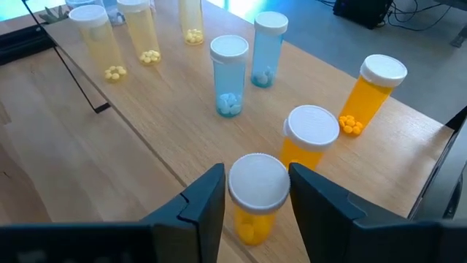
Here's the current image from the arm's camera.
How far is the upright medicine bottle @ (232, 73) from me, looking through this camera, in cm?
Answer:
~16.6 cm.
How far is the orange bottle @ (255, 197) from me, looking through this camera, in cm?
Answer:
~9.3 cm.
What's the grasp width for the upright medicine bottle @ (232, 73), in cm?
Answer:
~2.2 cm.
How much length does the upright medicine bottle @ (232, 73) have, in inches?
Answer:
~2.6 in.
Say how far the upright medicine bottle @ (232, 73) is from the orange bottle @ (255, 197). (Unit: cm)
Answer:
~9.9 cm.
